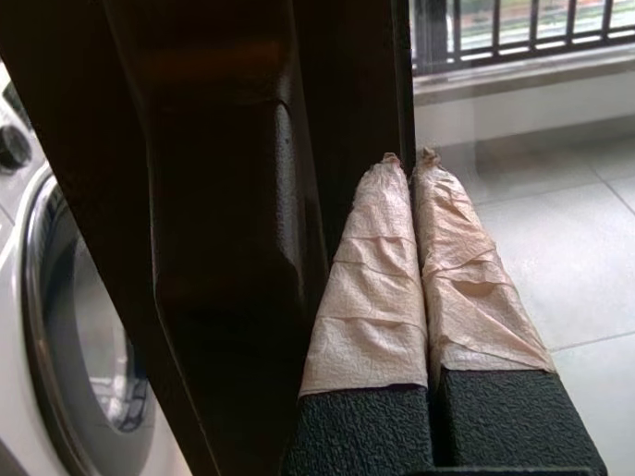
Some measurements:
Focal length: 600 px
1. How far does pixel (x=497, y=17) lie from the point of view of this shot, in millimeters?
Approximately 2151 mm
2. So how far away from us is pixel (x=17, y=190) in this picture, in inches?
Approximately 30 in
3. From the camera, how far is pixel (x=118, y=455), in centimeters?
Approximately 90 cm
